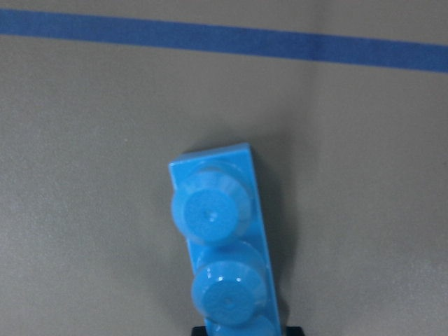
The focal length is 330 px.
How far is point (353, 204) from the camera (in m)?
0.12
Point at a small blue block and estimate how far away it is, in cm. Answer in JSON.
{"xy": [215, 204], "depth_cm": 8.4}
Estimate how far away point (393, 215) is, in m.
0.12
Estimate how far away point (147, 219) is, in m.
0.13
